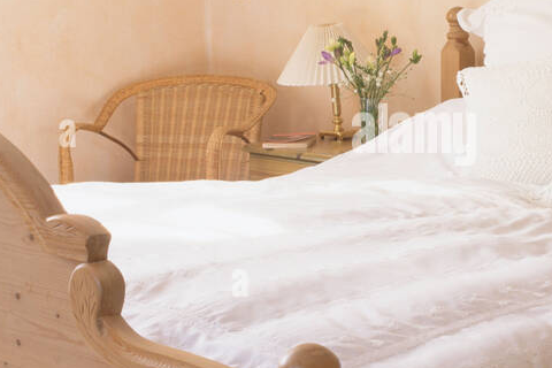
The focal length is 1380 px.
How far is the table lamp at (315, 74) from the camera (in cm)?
456.6
